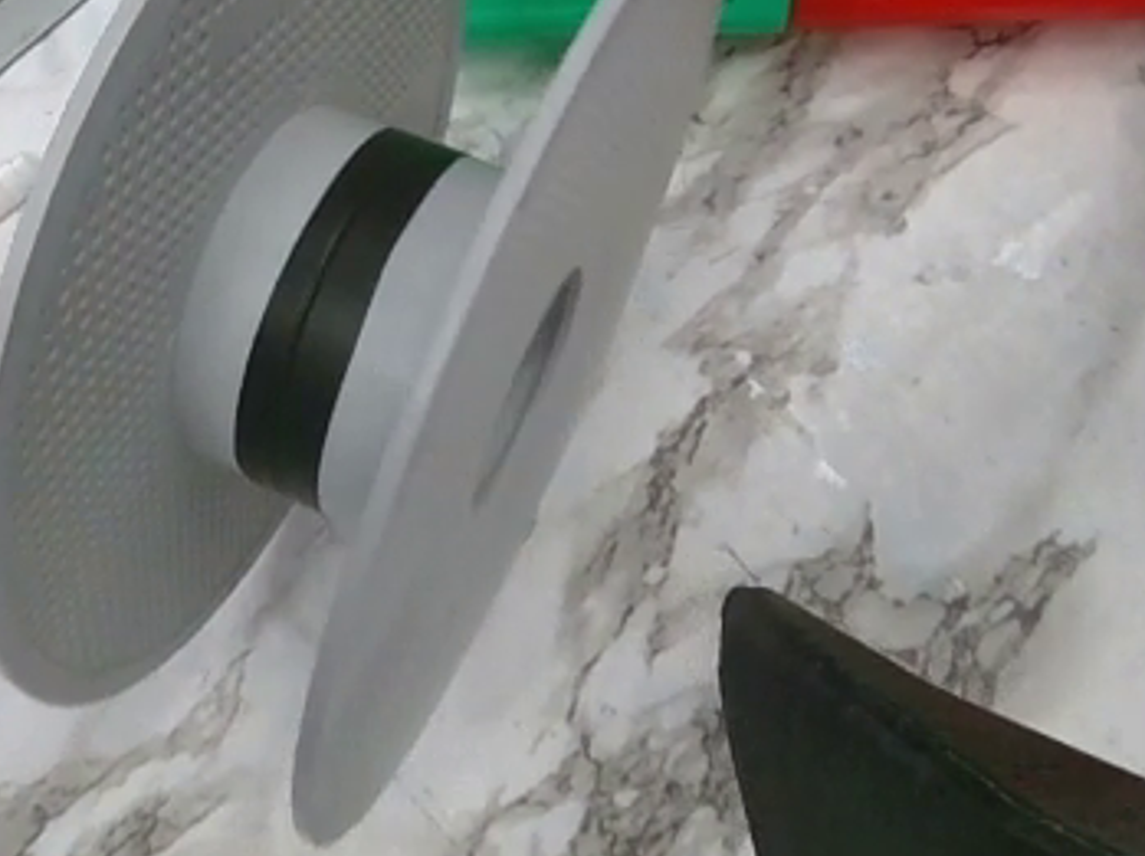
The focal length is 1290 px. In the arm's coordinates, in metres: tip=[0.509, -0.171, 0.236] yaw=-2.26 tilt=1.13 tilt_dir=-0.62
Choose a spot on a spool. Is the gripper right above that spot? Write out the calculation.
Spool: at (273, 306)
Where the gripper would land: (485, 718)
Gap right in the picture ≈ -0.022 m
Gap up in the picture ≈ 0.061 m
Picture right, in the arm's axes = (cos(yaw), sin(yaw)) = (cos(-2.26), sin(-2.26)) = (-0.636, -0.772)
Picture up, in the arm's axes = (-sin(yaw), cos(yaw)) = (0.772, -0.636)
Move = gap right * picture right + gap up * picture up = -0.022 * (-0.636, -0.772) + 0.061 * (0.772, -0.636) = (0.061, -0.022) m
Goal = tip + move = (0.509, -0.171) + (0.061, -0.022) = (0.570, -0.193) m
Distance to move = sqrt(0.061^2 + (-0.022)^2) = 0.065 m
Lined up (within 0.02 m)? 0.065 >= 0.02, so no
